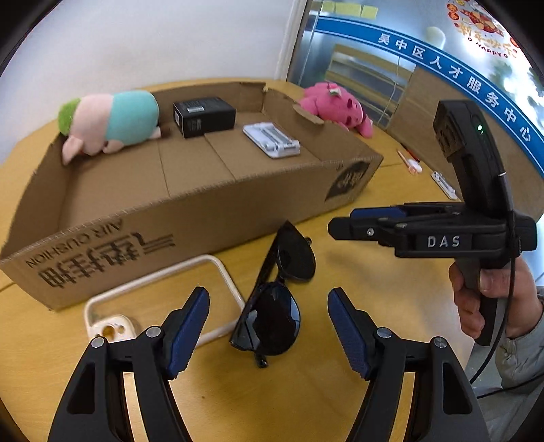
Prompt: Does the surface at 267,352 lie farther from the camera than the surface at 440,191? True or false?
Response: false

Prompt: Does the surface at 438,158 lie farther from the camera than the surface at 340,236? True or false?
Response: true

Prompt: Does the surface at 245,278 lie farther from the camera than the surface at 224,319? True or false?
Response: true

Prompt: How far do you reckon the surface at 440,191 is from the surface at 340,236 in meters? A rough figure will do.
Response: 0.55 m

